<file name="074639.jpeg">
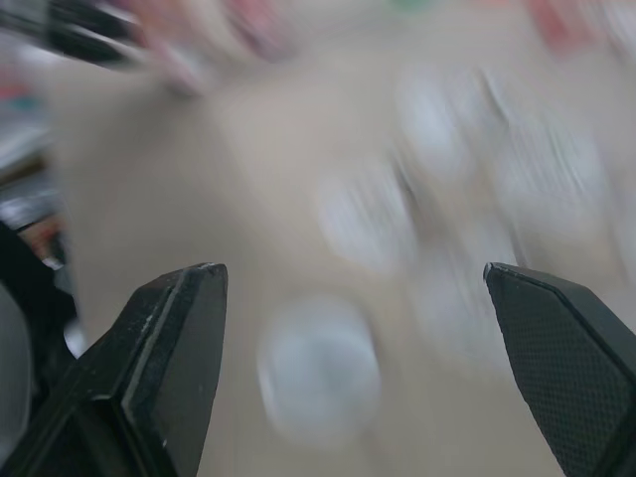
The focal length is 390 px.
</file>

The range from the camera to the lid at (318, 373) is 22 cm.
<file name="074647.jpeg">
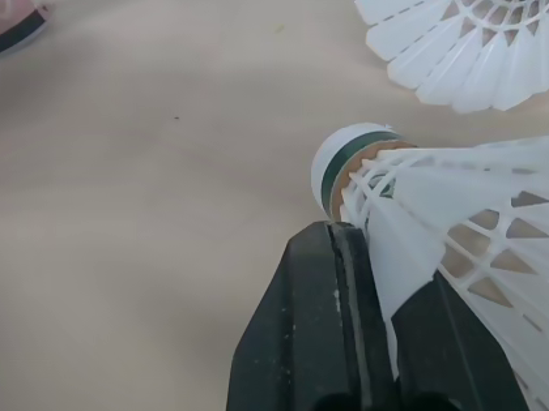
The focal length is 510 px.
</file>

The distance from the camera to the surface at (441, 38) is 16 cm.
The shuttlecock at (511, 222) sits 10 cm from the camera.
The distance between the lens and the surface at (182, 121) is 19 cm.
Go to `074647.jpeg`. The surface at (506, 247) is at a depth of 10 cm.
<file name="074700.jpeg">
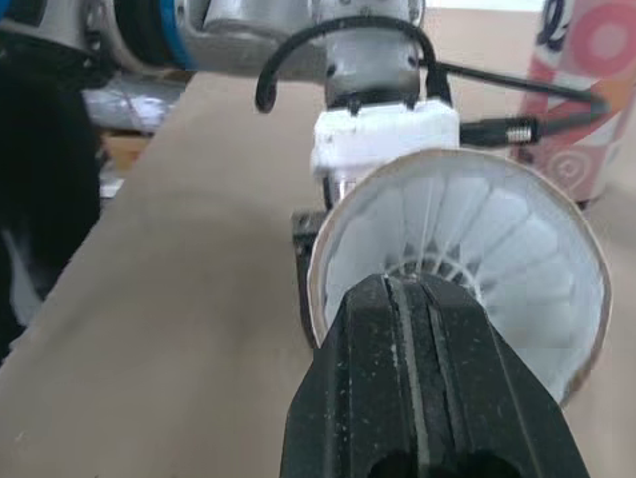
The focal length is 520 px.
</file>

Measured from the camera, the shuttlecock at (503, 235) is 16 cm away.
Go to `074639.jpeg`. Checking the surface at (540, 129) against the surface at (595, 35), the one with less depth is the surface at (540, 129).
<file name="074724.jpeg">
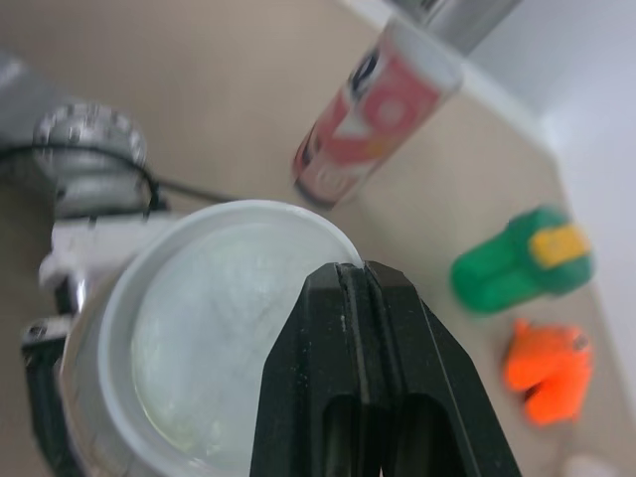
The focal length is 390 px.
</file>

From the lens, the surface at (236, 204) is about 11 cm away.
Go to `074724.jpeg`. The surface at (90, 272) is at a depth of 16 cm.
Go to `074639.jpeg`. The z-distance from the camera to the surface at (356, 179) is 31 cm.
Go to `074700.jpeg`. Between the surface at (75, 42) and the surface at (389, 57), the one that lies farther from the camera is the surface at (75, 42).
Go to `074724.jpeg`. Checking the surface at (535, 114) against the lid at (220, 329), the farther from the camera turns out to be the surface at (535, 114).
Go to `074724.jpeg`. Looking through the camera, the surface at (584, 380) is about 37 cm away.
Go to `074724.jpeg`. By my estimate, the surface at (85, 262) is 16 cm from the camera.
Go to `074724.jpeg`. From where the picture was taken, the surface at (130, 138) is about 23 cm away.
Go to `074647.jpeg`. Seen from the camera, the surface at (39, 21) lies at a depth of 35 cm.
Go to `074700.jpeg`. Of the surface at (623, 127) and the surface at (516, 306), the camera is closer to the surface at (516, 306).
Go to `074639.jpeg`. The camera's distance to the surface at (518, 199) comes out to 26 cm.
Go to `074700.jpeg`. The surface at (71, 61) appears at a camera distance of 33 cm.
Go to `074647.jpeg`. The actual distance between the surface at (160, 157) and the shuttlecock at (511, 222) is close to 12 cm.
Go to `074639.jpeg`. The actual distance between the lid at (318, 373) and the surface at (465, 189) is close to 16 cm.
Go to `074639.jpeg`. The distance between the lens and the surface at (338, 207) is 30 cm.
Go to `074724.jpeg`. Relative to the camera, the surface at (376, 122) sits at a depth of 28 cm.
